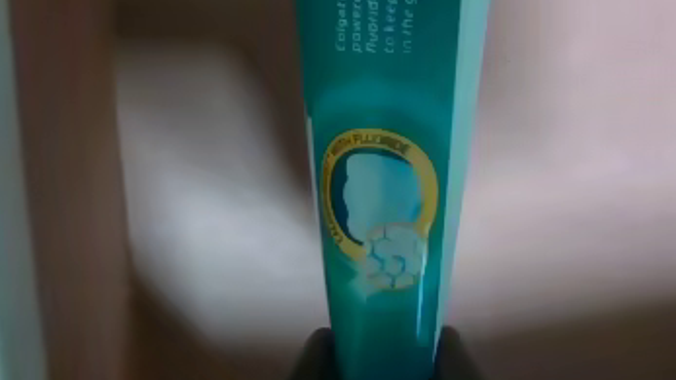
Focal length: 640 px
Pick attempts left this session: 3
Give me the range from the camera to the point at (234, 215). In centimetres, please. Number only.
15.6
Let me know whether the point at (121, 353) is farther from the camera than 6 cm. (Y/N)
Y
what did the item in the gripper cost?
Can't tell from a photo.
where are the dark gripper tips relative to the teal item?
They're on either side of its lower end, at the bottom of the photo.
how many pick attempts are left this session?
There are 3 pick attempts left.
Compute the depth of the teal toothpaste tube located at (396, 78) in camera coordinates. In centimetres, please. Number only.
5.9
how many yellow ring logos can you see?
There is one yellow ring logo.
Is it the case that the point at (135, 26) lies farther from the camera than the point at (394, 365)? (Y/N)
Y
